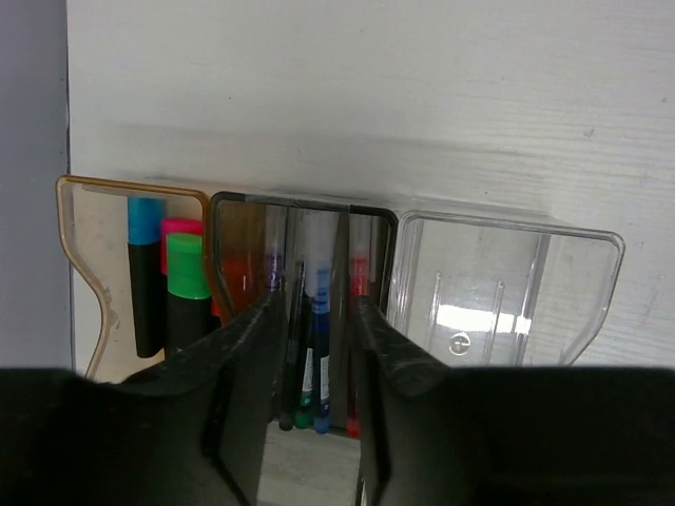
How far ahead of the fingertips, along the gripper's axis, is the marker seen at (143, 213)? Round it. Approx. 0.08m.
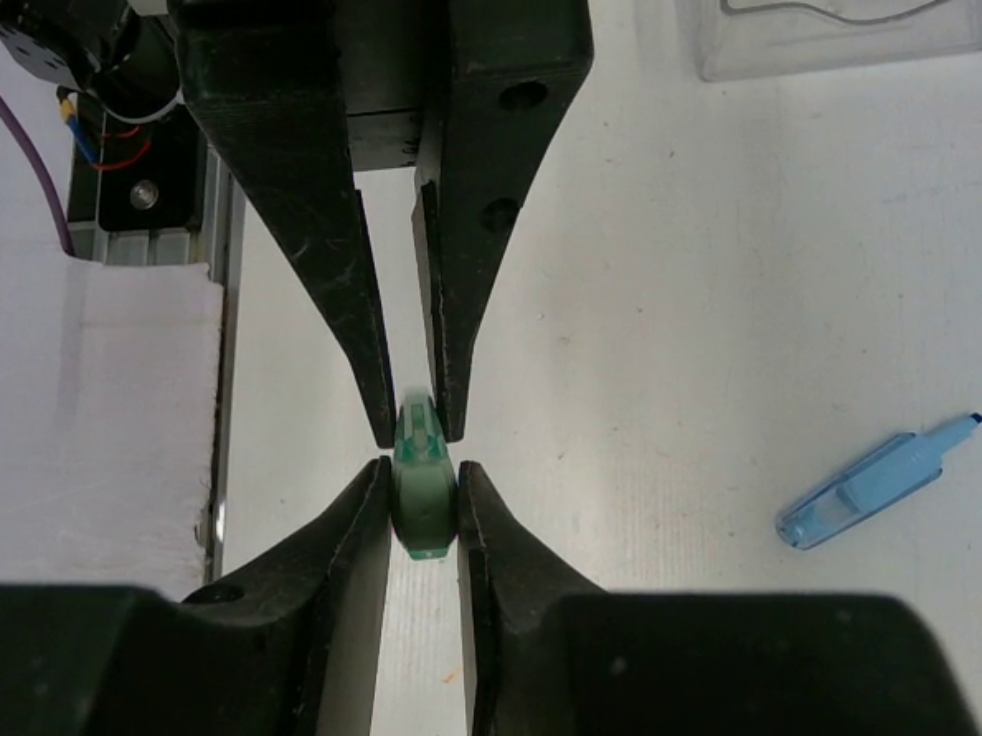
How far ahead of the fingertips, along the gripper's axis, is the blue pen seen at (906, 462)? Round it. Approx. 0.10m.
